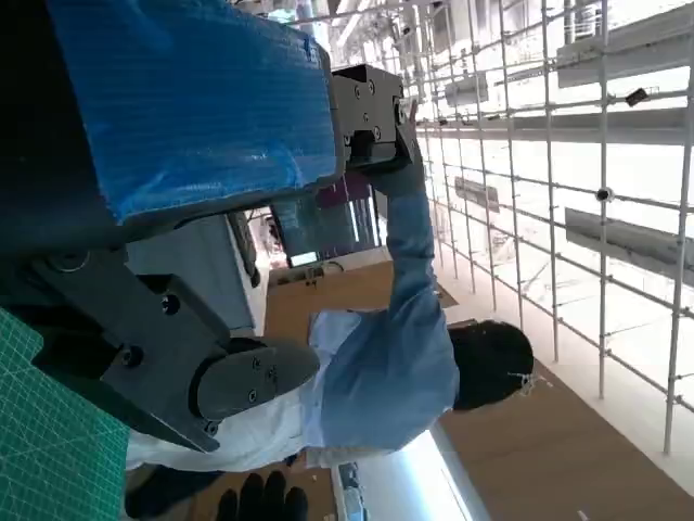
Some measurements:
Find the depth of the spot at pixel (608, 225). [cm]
Around 254.1cm.
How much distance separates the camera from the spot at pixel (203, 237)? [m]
It's 1.067m away.
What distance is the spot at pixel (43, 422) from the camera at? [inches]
13.9in, roughly.
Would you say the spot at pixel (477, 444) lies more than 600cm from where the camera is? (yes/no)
no
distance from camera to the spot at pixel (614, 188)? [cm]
It's about 245.2cm away.
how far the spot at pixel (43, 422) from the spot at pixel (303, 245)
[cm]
Approximately 107.8cm.
